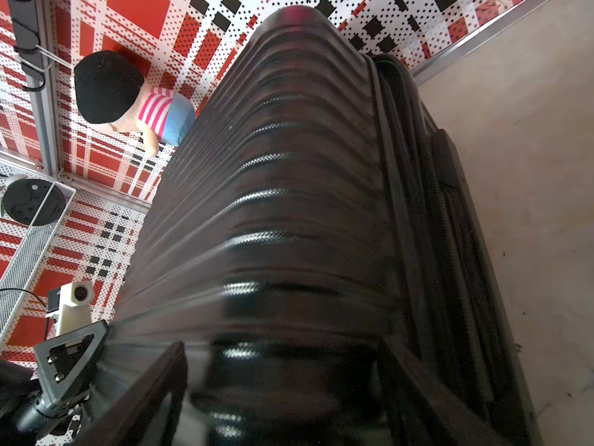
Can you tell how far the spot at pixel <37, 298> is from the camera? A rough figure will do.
Around 64cm.
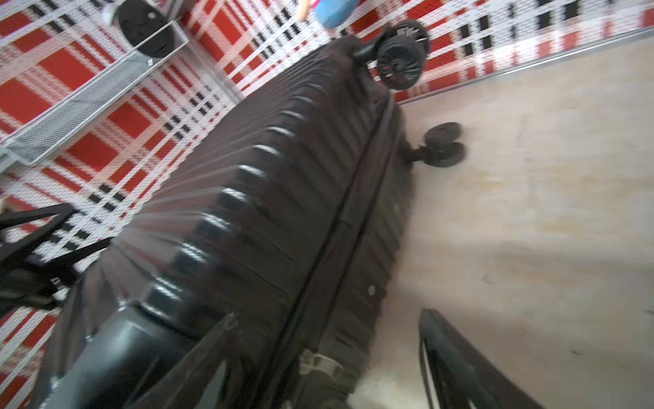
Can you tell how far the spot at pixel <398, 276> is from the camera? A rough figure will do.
Around 29cm.
